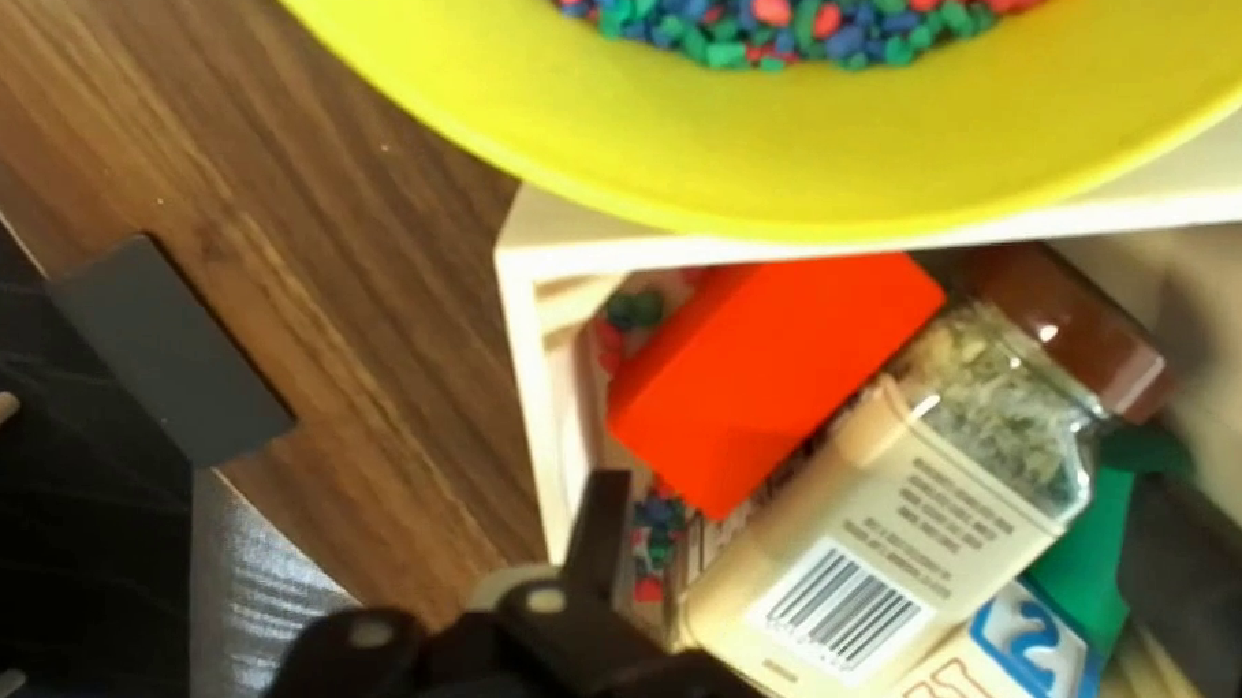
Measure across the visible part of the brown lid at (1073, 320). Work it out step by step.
Physical size: about 1.4 cm
Opposite edges: (1046, 352), (1099, 291)
Size in the image = sqrt((1099 - 1046)^2 + (352 - 291)^2) = 81 px
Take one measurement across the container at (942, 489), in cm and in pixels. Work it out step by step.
Physical size: about 4.3 cm
Opposite edges: (839, 423), (1019, 573)
Size in the image = sqrt((1019 - 839)^2 + (573 - 423)^2) = 234 px
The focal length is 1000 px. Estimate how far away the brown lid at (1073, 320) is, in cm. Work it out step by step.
Distance = focal length * physical size / size in the image = 1000 * 1.4 / 81 = 17.3 cm
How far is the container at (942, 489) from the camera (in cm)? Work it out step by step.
Distance = focal length * physical size / size in the image = 1000 * 4.3 / 234 = 18.4 cm
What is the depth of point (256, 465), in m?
0.23
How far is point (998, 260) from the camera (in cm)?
17.5
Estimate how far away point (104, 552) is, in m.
1.50
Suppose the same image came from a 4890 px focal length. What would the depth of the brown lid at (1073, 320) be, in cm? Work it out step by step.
Distance = focal length * physical size / size in the image = 4890 * 1.4 / 81 = 84.5 cm
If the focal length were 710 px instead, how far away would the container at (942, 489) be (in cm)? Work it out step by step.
Distance = focal length * physical size / size in the image = 710 * 4.3 / 234 = 13.0 cm
